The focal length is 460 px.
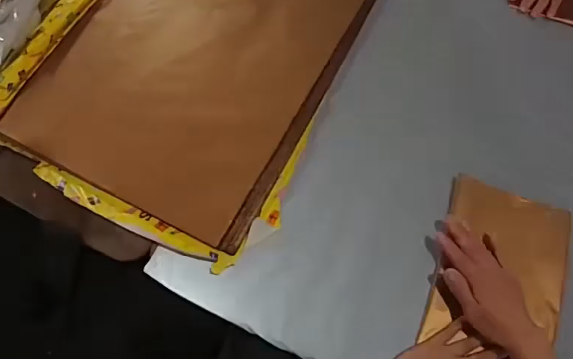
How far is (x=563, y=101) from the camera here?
0.647 m

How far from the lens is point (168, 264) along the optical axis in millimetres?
556

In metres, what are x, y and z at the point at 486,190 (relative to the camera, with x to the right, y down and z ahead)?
(0.270, 0.011, 0.571)

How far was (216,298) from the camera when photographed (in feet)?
1.758

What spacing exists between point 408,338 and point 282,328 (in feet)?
0.495

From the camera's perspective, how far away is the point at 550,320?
47.0cm

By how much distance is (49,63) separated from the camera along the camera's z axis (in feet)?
2.456

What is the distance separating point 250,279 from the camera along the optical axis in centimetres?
54.0

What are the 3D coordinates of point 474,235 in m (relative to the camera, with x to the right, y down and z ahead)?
(0.231, 0.063, 0.521)

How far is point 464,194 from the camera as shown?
0.563 meters

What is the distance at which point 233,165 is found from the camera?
0.813m

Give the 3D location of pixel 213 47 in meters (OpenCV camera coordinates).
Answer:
(-0.114, -0.215, 0.713)

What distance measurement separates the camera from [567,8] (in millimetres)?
709
